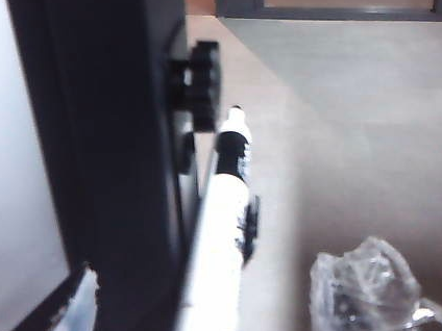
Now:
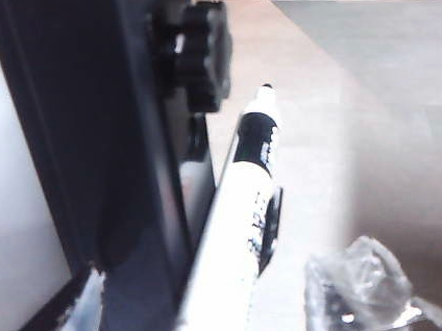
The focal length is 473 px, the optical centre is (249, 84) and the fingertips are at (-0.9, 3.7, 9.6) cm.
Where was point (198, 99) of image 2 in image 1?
[199, 121]
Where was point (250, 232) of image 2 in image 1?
[236, 233]
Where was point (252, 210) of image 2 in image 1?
[236, 215]
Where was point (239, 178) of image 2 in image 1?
[221, 188]
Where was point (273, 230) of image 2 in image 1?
[252, 231]
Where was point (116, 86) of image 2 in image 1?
[140, 110]
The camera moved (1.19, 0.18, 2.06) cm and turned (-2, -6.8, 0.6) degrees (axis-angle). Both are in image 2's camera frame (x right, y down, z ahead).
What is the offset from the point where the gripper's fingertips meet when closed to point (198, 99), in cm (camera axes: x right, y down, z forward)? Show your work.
Match in image 1: (199, 121)
Lens distortion: small
Corrected for the turn = (199, 121) rotated by (2, 6.8, -0.6) degrees = (256, 104)
Shift in x = 256 − 198 = 58 px
Pixels from centre = 256 − 249 = 7 px
Depth = (focal length × move right − pixels from centre × move ahead) / shift = (473 × 1.19 − 7 × 2.06) / 58 = (562.87 − 14.42) / 58 = 548.45 / 58 = 9.5 cm
Right of the camera = (x − centre x) × depth / focal length = (198 − 249) × 9.5 / 473 = -1.0 cm
Down from the camera = (y − centre y) × depth / focal length = (99 − 84) × 9.5 / 473 = 0.3 cm
From the fingertips = (right, down, depth) − fingertips = (-1.0, 0.3, 9.5) − (-0.9, 3.7, 9.6) = (-0.1, -3.4, -0.1) cm
Would closing now pinch that exact spot? no
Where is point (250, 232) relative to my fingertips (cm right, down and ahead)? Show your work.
Match in image 1: (236, 233)
Lens distortion: small
Corrected for the turn = (236, 233) rotated by (2, 6.8, -0.6) degrees = (294, 215)
Shift in x = 294 − 250 = 44 px
Pixels from centre = 294 − 249 = 45 px
Depth = (focal length × move right − pixels from centre × move ahead) / shift = (473 × 1.19 − 45 × 2.06) / 44 = (562.87 − 92.7) / 44 = 470.17 / 44 = 10.7 cm
Right of the camera = (x − centre x) × depth / focal length = (250 − 249) × 10.7 / 473 = 0.0 cm
Down from the camera = (y − centre y) × depth / focal length = (232 − 84) × 10.7 / 473 = 3.3 cm
From the fingertips = (right, down, depth) − fingertips = (0.0, 3.3, 10.7) − (-0.9, 3.7, 9.6) = (0.9, -0.4, 1.1) cm
Would closing now pinch that exact spot? maybe
